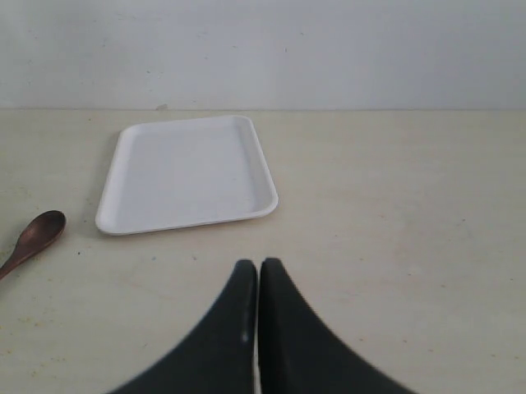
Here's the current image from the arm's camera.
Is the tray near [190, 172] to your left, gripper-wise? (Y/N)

Y

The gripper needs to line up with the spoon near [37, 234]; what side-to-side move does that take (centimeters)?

left by 22.1 cm

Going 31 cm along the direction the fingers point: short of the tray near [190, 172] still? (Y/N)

Y

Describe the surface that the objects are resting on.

The objects are resting on a flat, light beige surface that looks like a tabletop.

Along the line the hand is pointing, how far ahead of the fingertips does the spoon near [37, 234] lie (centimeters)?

26.7 cm

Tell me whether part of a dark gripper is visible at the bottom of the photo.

Yes, part of a dark gripper is visible at the bottom.

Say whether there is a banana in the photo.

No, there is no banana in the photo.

